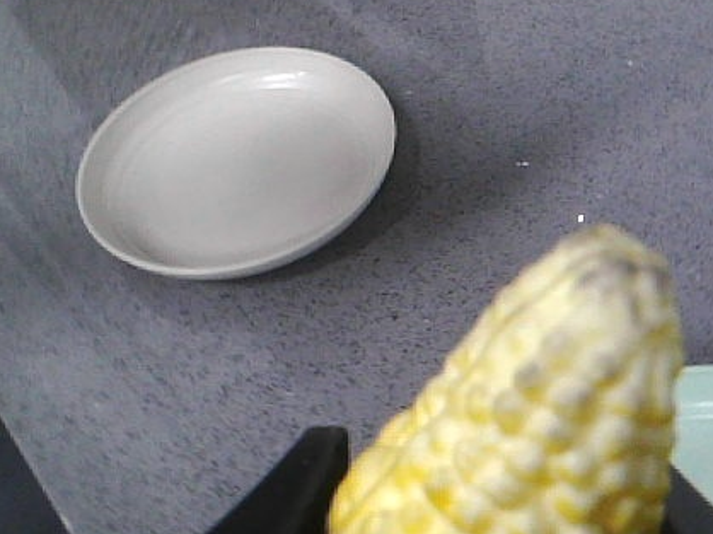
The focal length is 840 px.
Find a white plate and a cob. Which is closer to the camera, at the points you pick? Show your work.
White plate: at (248, 152), depth ≈ 55.1 cm
Cob: at (495, 522), depth ≈ 7.5 cm
Comparison: 7.5 < 55.1
Closer: cob
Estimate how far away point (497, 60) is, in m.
0.59
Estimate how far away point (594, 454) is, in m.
0.07
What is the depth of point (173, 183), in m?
0.54
